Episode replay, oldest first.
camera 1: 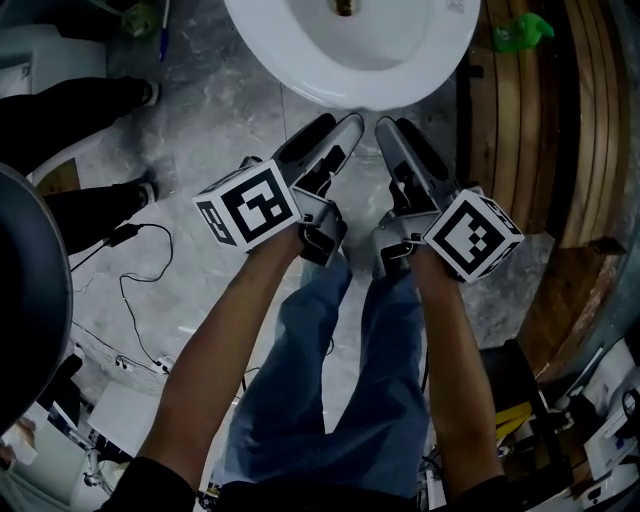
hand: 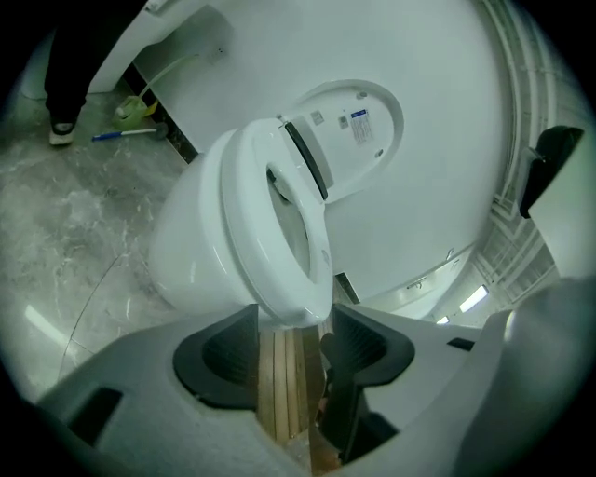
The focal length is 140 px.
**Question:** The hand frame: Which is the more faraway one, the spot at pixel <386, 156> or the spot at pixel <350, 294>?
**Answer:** The spot at pixel <350, 294>.

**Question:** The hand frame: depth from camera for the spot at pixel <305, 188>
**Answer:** 417 mm.

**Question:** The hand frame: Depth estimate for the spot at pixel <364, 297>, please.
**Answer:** 1539 mm.

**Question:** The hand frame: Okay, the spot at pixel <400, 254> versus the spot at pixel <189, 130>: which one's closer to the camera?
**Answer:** The spot at pixel <189, 130>.

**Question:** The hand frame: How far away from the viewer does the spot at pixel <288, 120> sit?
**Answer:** 379 mm.

